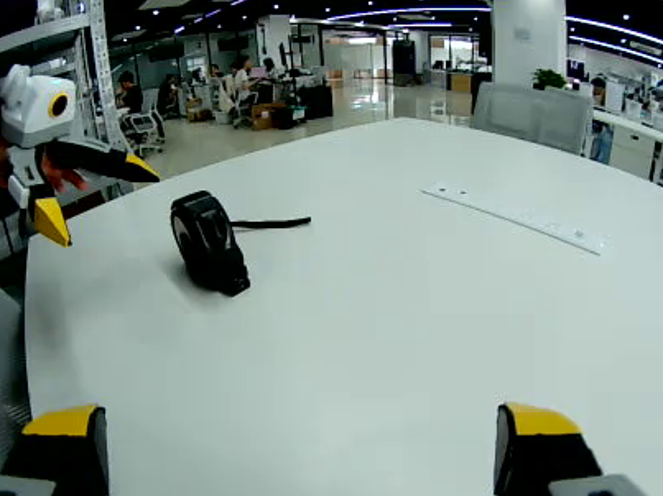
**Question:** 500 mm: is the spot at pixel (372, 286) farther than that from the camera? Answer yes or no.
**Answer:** No

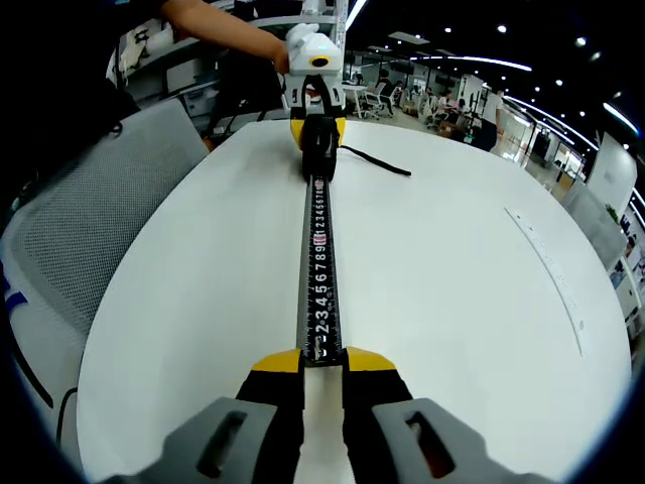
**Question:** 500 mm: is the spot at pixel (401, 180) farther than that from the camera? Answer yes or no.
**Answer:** No

